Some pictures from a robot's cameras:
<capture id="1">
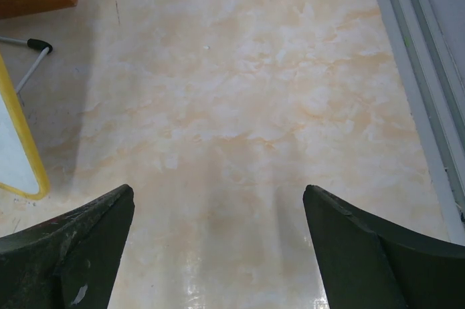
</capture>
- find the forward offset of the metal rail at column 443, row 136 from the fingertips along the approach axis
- 3.3 in more.
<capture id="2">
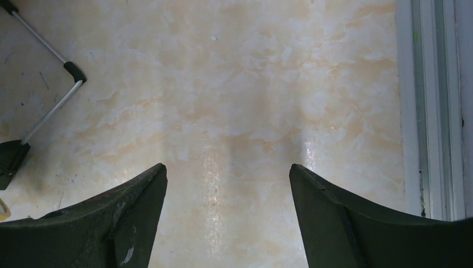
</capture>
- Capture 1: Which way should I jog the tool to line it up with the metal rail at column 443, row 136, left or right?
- I'd say right.
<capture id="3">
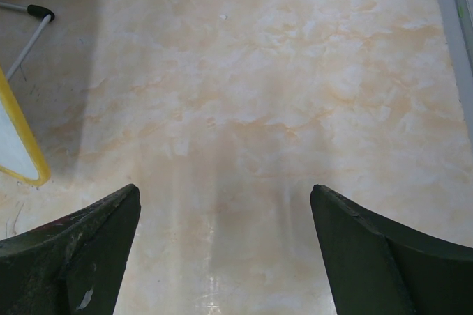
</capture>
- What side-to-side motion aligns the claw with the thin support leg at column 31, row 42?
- Probably 7.6 in left.
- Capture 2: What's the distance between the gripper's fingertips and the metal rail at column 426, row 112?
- Distance is 7.5 in.
